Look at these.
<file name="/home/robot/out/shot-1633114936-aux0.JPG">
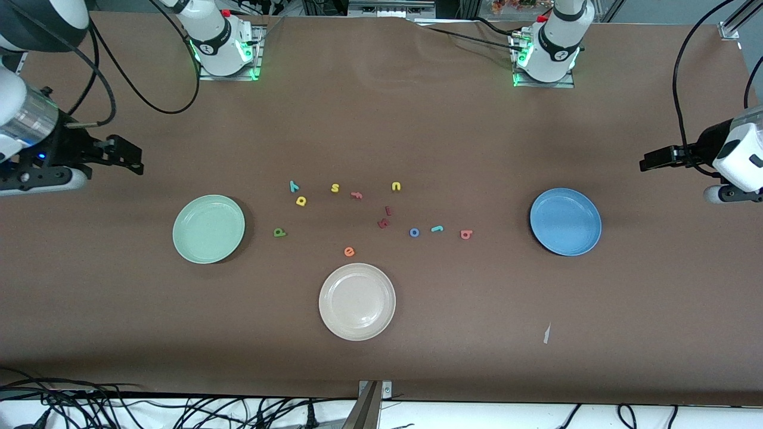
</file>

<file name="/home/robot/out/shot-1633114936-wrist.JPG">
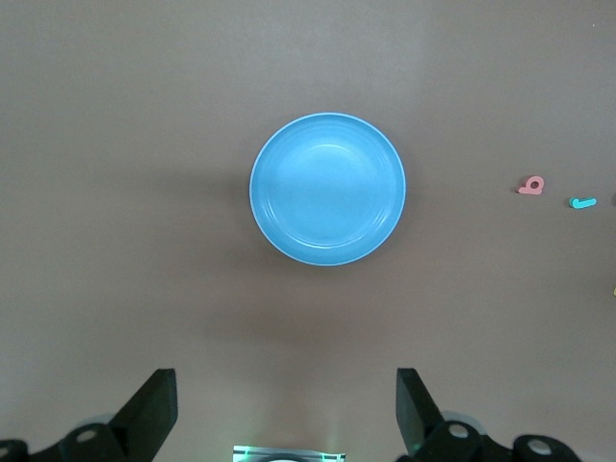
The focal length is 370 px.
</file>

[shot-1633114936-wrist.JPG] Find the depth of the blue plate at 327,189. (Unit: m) Close to 0.490 m.
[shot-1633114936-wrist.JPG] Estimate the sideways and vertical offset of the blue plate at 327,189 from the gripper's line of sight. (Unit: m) It needs 0.032 m right and 0.094 m up.
